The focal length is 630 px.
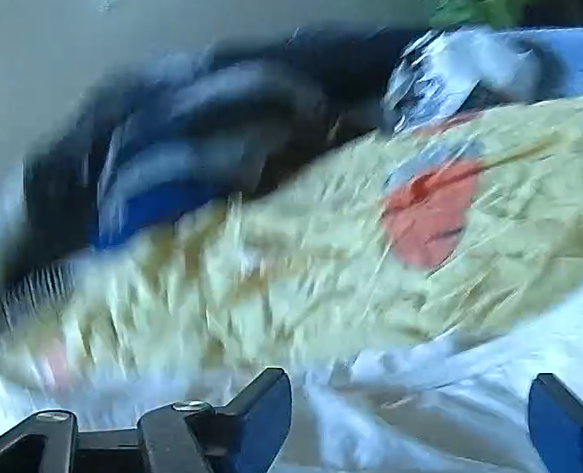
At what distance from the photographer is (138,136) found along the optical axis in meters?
0.712

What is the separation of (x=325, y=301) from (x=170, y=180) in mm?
288

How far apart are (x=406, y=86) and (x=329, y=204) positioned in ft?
0.760

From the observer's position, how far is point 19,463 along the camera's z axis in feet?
0.264

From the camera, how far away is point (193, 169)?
2.116ft

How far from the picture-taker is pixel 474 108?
0.638 meters

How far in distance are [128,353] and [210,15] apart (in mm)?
1757

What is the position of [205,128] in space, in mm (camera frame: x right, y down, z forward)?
(-94, -115, 674)

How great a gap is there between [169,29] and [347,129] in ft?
4.713

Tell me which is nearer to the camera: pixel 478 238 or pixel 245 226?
pixel 478 238

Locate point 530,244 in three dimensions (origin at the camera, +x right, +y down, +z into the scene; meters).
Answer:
(0.145, 0.005, 0.368)

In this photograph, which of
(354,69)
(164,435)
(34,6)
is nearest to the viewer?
(164,435)

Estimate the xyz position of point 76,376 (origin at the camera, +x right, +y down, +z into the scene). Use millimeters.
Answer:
(-187, 118, 514)

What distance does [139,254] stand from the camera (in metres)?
0.613

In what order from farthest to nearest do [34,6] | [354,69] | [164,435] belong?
[34,6]
[354,69]
[164,435]

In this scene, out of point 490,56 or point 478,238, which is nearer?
point 478,238

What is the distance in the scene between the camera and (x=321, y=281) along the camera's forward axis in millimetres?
458

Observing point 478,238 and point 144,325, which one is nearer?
point 478,238

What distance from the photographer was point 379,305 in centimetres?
39.7

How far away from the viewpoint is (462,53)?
664 mm

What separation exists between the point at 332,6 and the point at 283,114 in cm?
163.3

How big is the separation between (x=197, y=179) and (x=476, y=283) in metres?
0.360

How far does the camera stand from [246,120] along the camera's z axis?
0.682 m
